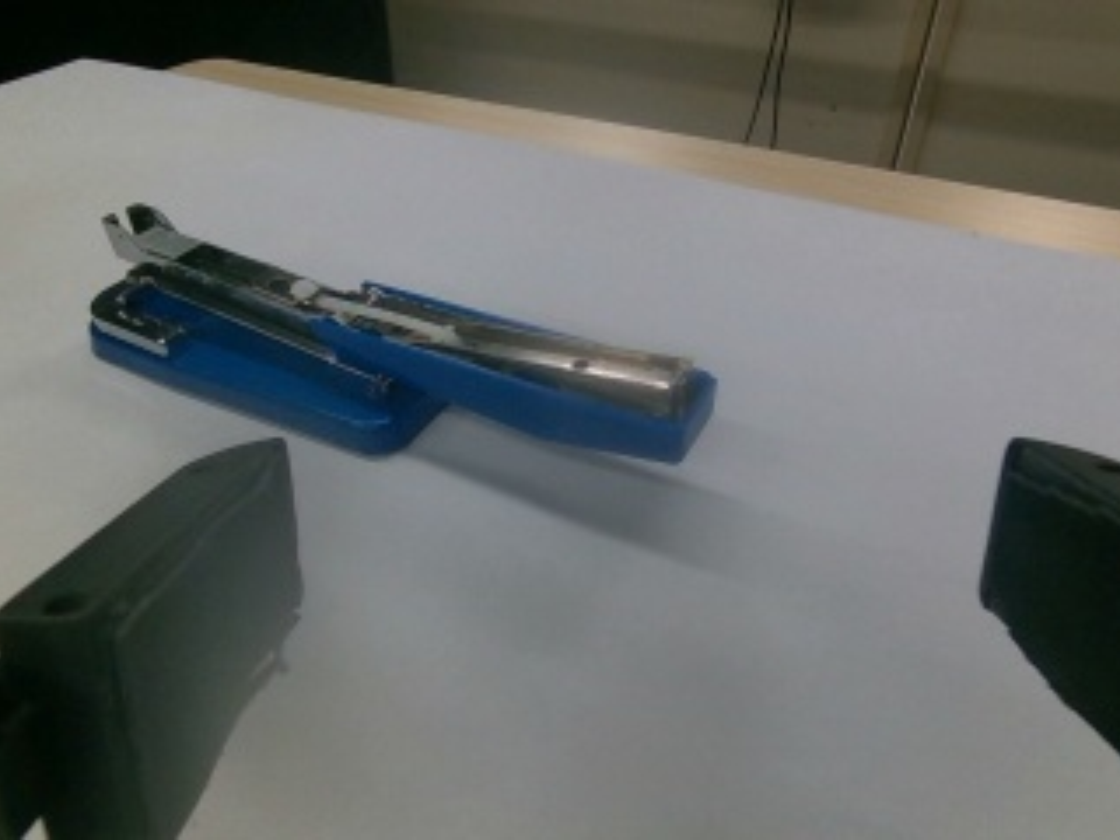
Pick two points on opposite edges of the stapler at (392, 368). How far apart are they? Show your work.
Physical span ≈ 4.6 cm
Edge pixels: (369, 451), (413, 296)
Span in the image = √((413 - 369)² + (451 - 296)²) = 161 px
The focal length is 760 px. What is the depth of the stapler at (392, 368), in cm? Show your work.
Distance = focal length × physical span / span in the image = 760 × 4.6 / 161 = 21.7 cm
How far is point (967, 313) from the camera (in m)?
0.264
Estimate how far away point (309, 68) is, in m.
1.132
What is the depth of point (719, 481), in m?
0.206
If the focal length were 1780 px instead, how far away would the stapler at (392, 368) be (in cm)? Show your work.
Distance = focal length × physical span / span in the image = 1780 × 4.6 / 161 = 50.9 cm
